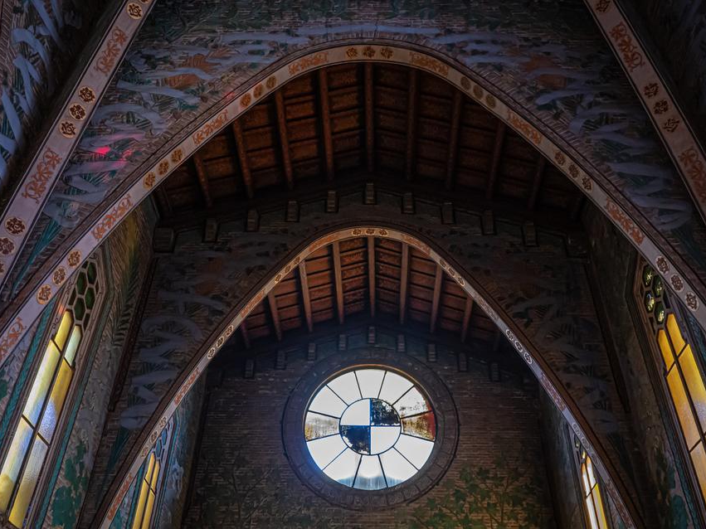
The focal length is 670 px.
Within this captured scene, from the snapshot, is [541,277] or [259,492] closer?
[541,277]

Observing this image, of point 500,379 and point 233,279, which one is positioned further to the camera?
point 500,379

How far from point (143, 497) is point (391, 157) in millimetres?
7603

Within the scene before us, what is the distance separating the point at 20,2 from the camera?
7.22m

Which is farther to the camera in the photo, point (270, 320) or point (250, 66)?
point (270, 320)

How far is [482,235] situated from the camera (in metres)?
12.2

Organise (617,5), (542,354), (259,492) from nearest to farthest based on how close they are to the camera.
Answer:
(617,5) < (542,354) < (259,492)

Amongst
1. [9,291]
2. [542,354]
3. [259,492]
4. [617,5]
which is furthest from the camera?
[259,492]

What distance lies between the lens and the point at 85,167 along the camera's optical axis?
26.6ft

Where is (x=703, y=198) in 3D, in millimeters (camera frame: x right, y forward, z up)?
(3763, 7182, 709)

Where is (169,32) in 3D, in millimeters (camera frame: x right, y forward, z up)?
(-2682, 9816, 3393)

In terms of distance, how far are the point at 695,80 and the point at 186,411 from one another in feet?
37.0

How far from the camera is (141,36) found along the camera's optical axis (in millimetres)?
9768

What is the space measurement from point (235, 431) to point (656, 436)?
9.11 metres

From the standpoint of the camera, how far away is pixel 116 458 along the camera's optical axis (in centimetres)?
983

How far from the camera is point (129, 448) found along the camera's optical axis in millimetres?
9908

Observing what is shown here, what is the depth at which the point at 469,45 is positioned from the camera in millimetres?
9559

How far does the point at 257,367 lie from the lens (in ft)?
52.8

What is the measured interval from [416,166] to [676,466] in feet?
22.0

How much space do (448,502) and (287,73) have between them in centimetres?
935

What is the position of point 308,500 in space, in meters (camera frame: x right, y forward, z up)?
(-0.94, 14.22, -4.94)

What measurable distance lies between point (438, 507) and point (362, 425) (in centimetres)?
244

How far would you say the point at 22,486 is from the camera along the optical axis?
8.26 metres
